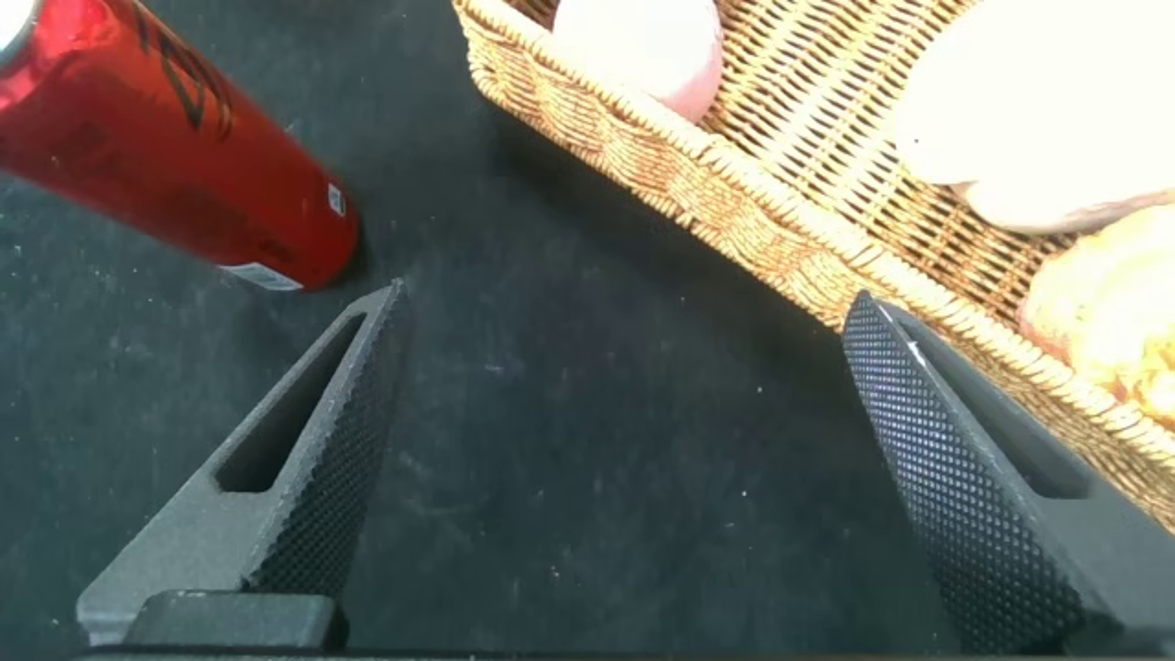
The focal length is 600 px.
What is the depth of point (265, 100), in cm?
27.7
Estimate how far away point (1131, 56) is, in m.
0.178
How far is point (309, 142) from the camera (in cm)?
27.0
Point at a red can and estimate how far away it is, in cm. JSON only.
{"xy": [133, 131], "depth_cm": 14.4}
